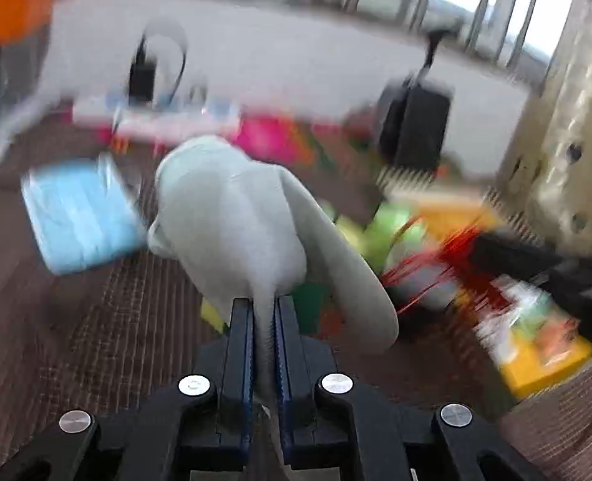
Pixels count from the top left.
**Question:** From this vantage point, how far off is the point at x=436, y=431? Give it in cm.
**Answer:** 7

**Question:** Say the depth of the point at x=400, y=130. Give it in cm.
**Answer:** 58

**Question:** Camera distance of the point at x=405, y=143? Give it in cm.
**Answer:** 57

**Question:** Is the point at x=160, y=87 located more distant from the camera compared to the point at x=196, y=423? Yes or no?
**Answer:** Yes.

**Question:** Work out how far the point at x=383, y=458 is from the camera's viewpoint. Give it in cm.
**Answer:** 6

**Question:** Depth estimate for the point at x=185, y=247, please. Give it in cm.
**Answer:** 14

